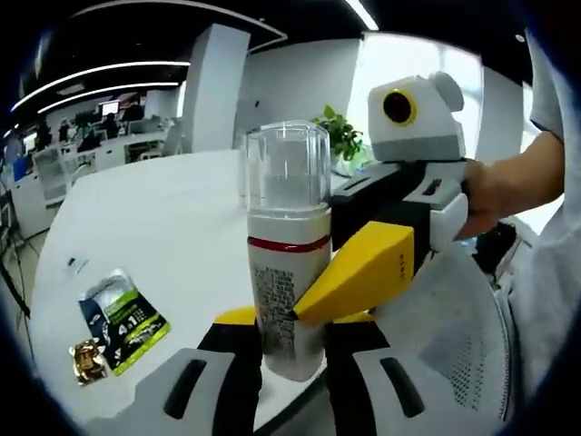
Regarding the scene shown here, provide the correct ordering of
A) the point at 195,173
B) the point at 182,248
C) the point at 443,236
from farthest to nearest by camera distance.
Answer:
the point at 195,173
the point at 182,248
the point at 443,236

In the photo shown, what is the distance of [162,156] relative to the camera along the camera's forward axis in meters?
1.662

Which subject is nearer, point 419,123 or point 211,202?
point 419,123

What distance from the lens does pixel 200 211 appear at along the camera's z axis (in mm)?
437

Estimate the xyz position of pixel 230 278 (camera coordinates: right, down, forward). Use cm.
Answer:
(-9.8, 9.3, 27.5)

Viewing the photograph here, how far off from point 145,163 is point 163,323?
3.112ft

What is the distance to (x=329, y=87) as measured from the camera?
224.0 cm

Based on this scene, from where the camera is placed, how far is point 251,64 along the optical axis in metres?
2.869

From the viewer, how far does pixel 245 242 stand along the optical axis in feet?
1.194

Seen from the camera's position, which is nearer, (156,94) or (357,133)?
(357,133)

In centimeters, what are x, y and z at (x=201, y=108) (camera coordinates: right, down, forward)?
(-134.4, -159.7, 224.7)

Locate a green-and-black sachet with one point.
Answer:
[123, 317]

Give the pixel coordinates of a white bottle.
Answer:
(289, 263)

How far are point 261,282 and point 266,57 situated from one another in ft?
13.127

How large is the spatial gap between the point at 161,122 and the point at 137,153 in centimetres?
176.8

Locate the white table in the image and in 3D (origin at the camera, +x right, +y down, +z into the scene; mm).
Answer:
(172, 227), at (-260, 21, 355)

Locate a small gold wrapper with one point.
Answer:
[85,359]

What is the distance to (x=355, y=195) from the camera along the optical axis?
0.364 ft

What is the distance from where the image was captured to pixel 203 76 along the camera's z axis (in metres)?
1.988

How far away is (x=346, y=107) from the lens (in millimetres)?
2202

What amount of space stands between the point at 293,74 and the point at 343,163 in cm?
241.4
